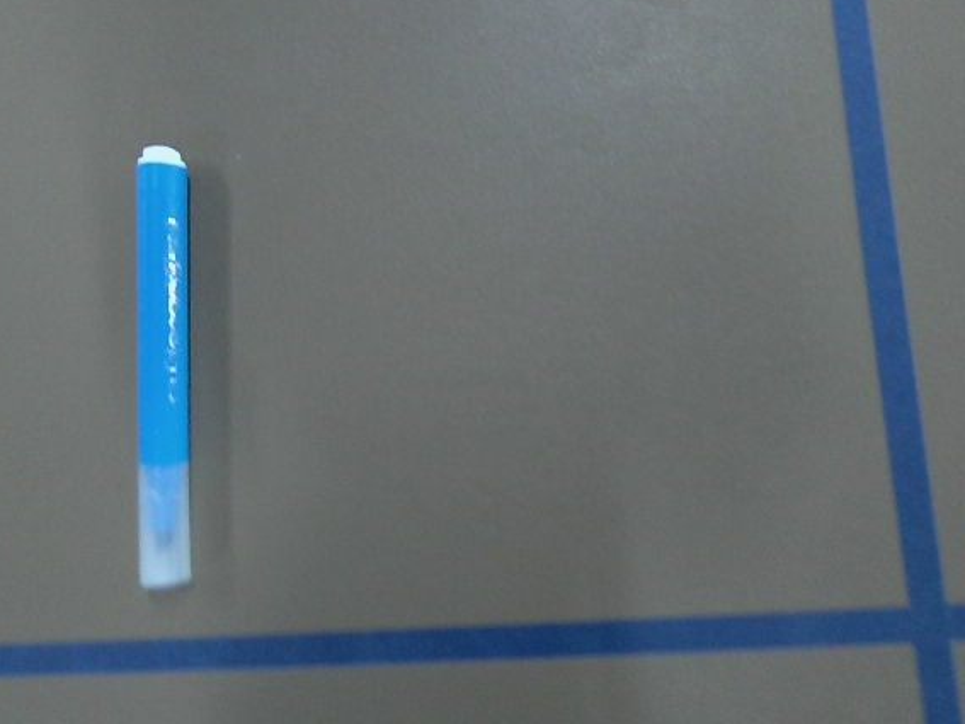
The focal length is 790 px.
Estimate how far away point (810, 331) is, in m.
0.227
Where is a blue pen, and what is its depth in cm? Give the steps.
Position in the image: (160, 169)
Opposite edges: (162, 147), (164, 586)
Apparent size = √((164 - 162)² + (586 - 147)²) = 439 px
Physical size ≈ 13.3 cm
Distance from the camera = focal length · physical size / apparent size = 790 · 13.3 / 439 = 23.9 cm
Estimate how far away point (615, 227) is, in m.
0.235
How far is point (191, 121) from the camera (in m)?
0.250
